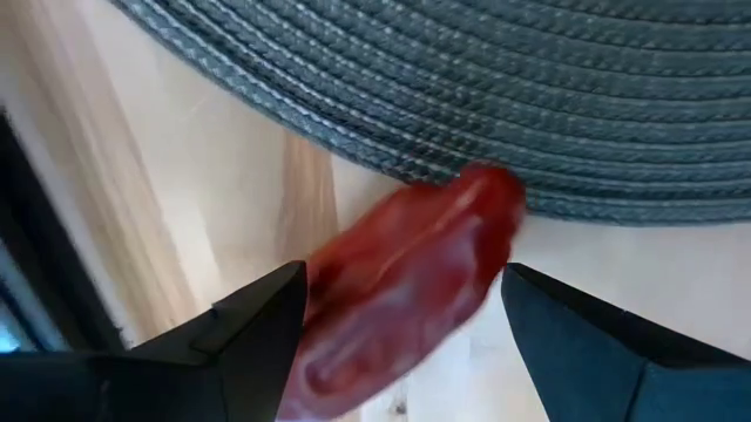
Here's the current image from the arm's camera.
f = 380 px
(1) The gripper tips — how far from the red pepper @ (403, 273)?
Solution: 0.5 in
